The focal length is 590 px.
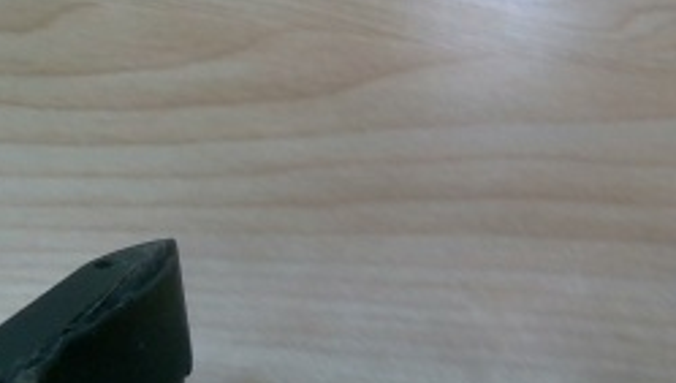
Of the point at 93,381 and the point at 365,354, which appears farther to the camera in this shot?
the point at 365,354

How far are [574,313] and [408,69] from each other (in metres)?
0.075

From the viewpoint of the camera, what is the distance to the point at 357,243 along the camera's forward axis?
0.127 meters

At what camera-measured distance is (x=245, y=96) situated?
15.1 cm

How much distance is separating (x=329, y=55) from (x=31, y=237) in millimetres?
80

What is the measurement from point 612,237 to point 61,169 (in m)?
0.123

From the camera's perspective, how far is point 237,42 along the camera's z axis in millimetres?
161

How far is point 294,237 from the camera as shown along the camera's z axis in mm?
128

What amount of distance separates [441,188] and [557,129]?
1.37 inches

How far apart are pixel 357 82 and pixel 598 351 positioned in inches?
3.38

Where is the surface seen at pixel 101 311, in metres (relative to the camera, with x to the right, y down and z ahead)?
(-0.027, 0.014, 0.072)

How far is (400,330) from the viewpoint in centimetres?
11.6

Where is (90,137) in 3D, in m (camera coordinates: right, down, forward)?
(-0.056, -0.012, 0.146)

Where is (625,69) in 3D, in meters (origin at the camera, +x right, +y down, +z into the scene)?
(0.077, -0.033, 0.150)

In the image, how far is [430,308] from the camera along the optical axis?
11.8 cm

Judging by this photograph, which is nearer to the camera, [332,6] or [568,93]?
[568,93]

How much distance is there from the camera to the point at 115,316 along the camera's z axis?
0.073 m

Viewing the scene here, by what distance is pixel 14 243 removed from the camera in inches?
5.20

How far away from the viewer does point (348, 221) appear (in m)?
0.130

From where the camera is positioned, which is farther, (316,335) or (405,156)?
(405,156)

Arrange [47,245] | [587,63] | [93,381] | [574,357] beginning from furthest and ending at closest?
[587,63], [47,245], [574,357], [93,381]

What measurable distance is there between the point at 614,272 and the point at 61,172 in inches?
4.86

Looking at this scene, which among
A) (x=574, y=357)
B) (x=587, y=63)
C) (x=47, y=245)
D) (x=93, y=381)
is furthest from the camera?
(x=587, y=63)
